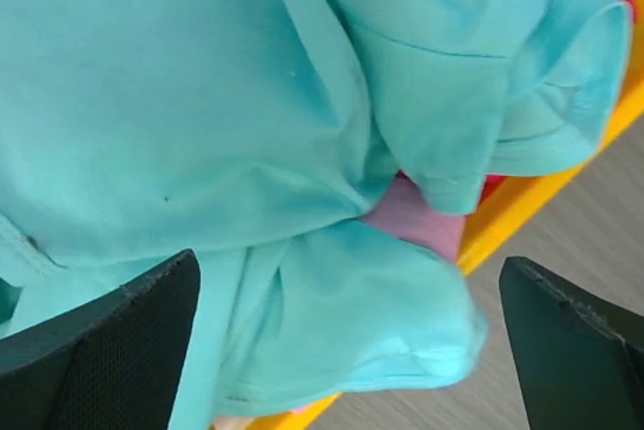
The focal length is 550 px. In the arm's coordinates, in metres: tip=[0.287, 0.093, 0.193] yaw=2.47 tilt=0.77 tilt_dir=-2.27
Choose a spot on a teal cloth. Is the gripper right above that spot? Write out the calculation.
Teal cloth: at (208, 66)
Spot straight below the gripper: (351, 235)
Offset right in the image ≈ -0.047 m
Offset up in the image ≈ 0.059 m
Image right, in the arm's axes = (cos(yaw), sin(yaw)) = (cos(2.47), sin(2.47)) = (-0.783, 0.622)
Image up, in the arm's axes = (-sin(yaw), cos(yaw)) = (-0.622, -0.783)
Move = offset right × image right + offset up × image up = -0.047 × (-0.783, 0.622) + 0.059 × (-0.622, -0.783) = (0.000, -0.075) m
Goal = tip + move = (0.287, 0.093) + (0.000, -0.075) = (0.287, 0.018) m
Length of the move = √(0.000² + (-0.075)²) = 0.075 m
Lined up (within 0.02 m)? 0.075 ≥ 0.02, so no
